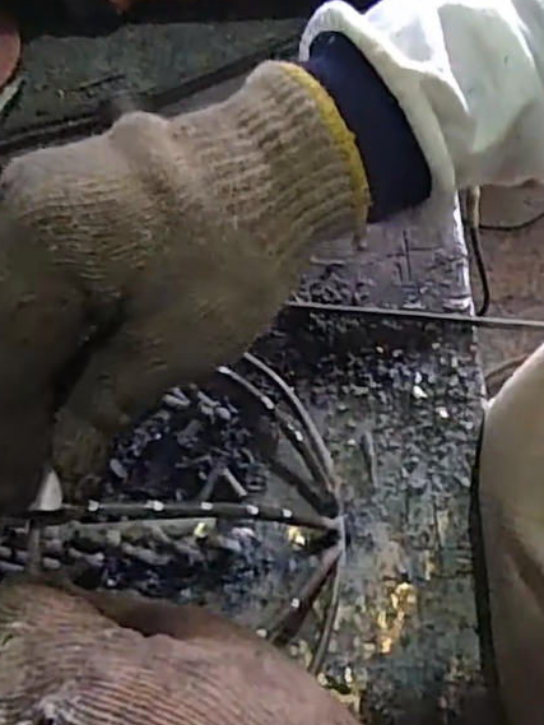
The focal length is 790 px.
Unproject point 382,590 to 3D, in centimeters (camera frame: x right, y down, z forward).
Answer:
(4.9, 9.6, 35.9)

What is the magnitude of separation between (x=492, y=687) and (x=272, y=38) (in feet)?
1.193

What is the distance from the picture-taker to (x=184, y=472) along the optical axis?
15.18 inches

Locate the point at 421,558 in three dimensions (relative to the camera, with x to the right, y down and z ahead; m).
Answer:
(0.067, 0.084, 0.361)

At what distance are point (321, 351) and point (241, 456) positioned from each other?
6.4 cm

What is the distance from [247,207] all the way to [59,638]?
0.396 ft

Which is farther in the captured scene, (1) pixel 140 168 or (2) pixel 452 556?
(2) pixel 452 556

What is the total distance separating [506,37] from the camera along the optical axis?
24.9 centimetres

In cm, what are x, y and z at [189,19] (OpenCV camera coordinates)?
(-5.2, -21.2, 47.2)

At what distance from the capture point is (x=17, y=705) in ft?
0.659

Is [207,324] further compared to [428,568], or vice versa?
[428,568]

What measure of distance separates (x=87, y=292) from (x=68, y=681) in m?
0.095

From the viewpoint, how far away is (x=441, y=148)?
0.816ft

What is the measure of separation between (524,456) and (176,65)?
1.036 ft

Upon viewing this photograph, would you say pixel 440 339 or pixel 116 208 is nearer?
pixel 116 208

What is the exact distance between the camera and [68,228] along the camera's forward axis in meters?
0.220

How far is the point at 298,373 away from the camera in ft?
1.309

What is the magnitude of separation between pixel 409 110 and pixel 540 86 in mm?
53

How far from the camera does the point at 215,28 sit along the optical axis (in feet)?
1.551

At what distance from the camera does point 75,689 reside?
19.7cm

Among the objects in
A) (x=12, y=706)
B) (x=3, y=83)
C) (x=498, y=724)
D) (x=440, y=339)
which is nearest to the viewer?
(x=12, y=706)

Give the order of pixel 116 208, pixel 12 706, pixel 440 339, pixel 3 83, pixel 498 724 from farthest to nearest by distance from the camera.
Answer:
pixel 3 83 → pixel 440 339 → pixel 498 724 → pixel 116 208 → pixel 12 706

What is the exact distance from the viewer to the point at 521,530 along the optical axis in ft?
0.969
